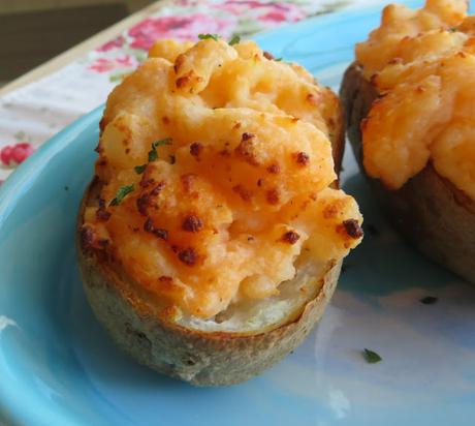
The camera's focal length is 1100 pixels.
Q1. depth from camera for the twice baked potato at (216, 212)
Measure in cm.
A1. The camera sees the twice baked potato at (216, 212) at a depth of 28.0 cm.

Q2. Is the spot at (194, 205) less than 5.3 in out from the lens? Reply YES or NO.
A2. NO

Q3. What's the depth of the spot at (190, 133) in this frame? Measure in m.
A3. Measured from the camera, the spot at (190, 133) is 0.294 m away.

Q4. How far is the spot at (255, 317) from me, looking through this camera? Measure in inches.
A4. The spot at (255, 317) is at a depth of 11.1 in.

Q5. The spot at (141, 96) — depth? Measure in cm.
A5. In camera coordinates, the spot at (141, 96) has a depth of 30.7 cm.

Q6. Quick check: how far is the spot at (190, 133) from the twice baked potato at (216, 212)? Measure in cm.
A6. In the real scene, the spot at (190, 133) and the twice baked potato at (216, 212) are separated by 2.6 cm, point to point.

